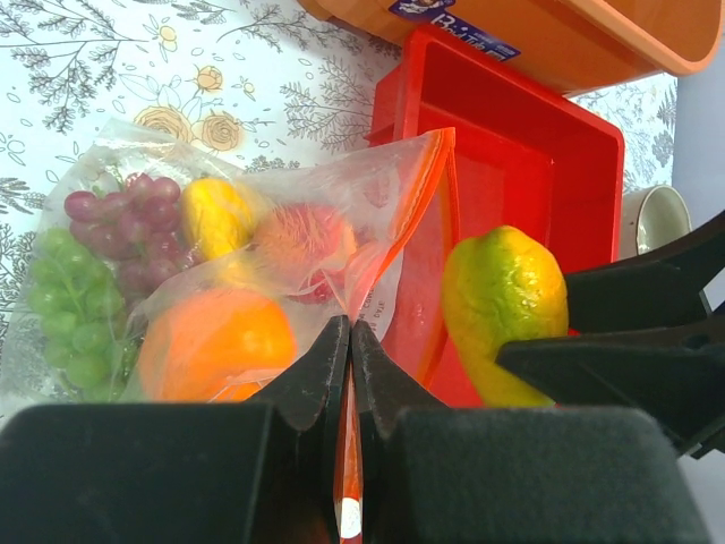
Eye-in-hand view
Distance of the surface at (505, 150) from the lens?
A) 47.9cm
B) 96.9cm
A
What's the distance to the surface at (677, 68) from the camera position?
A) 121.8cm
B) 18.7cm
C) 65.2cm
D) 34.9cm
D
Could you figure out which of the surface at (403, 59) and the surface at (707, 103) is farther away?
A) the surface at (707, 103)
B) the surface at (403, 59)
A
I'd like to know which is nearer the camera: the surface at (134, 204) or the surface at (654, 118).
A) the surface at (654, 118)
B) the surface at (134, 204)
B
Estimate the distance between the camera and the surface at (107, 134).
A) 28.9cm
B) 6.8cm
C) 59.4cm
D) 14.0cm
A
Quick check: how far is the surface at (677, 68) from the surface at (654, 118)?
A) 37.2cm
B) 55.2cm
A
